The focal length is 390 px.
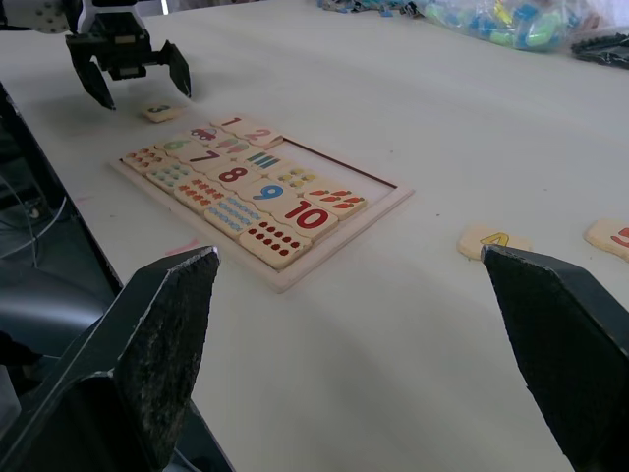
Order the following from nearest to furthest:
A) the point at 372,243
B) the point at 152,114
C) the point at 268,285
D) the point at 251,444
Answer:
the point at 251,444
the point at 268,285
the point at 372,243
the point at 152,114

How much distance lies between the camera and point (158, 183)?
0.918 ft

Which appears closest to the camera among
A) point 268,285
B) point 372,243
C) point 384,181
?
point 268,285

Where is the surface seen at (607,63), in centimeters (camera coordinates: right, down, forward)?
(39.9, -22.4, 51.1)

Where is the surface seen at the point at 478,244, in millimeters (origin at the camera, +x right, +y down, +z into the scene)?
(99, 9, 230)

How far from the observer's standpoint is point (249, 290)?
0.679 ft

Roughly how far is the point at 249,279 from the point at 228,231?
0.04 m

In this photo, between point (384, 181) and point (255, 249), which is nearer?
point (255, 249)

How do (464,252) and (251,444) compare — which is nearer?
(251,444)

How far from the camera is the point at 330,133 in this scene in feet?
1.15

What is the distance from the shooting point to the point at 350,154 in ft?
1.05

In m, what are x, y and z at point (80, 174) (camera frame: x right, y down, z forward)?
(-0.182, -0.043, 0.299)

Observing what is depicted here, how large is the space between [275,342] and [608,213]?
0.780 ft

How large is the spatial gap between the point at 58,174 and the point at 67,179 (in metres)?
0.01

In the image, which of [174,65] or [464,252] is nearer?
[464,252]

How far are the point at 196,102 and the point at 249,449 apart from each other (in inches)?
14.09

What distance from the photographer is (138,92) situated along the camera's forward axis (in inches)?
17.09

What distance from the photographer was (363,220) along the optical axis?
0.25 m

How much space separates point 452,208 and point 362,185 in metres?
0.07

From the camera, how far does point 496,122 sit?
1.210 feet

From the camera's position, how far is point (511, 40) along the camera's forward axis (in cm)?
57.6

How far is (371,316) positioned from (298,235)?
0.07m

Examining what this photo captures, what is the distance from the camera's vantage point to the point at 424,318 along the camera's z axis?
0.19 metres
